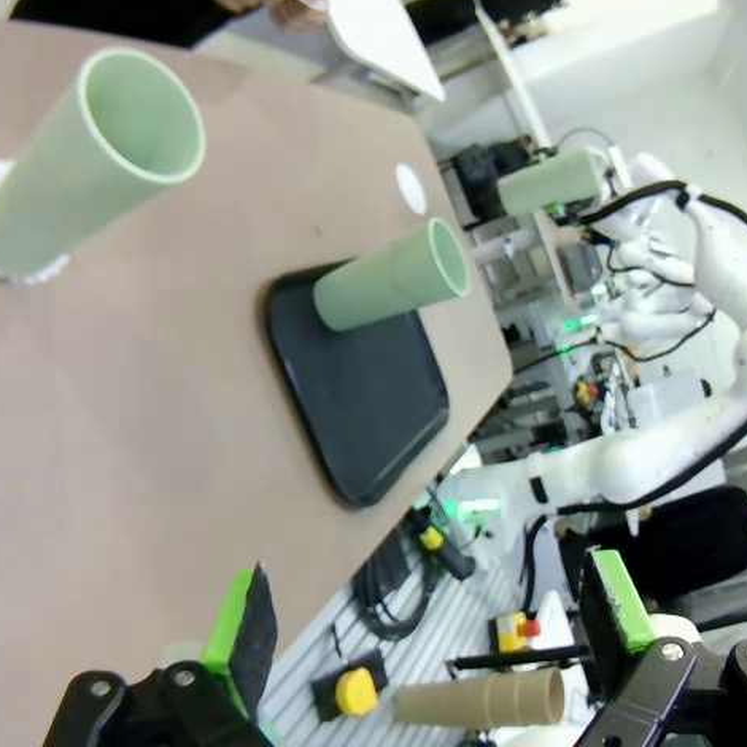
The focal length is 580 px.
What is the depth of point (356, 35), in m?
1.03
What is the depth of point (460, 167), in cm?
303.1
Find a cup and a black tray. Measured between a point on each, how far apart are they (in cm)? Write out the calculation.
Cup: at (420, 270), depth ≈ 56.4 cm
Black tray: at (366, 385), depth ≈ 69.5 cm
Gap in the image plane ≈ 12.9 cm
Depth gap = 69.5 - 56.4 = 13.1 cm
Total distance = sqrt(gap in the image plane^2 + depth gap^2) = sqrt(12.9^2 + 13.1^2) = 18.4 cm
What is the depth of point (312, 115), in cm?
77.6
